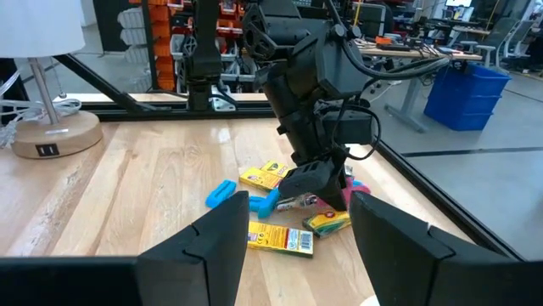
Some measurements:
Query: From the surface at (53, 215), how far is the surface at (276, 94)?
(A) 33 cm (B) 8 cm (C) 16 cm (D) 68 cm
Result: A
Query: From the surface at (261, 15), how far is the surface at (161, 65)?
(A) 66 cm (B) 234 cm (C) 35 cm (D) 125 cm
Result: B
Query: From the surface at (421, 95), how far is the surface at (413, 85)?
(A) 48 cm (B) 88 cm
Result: B
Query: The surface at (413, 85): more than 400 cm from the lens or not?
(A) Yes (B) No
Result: B
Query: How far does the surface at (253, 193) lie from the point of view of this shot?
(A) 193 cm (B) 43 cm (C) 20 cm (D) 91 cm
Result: B
